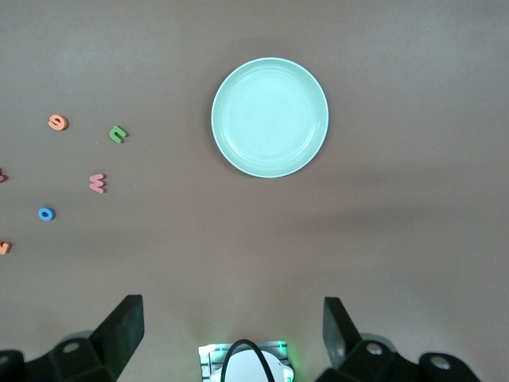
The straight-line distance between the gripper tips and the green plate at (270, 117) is 0.420 m.
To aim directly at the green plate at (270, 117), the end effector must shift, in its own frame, up.
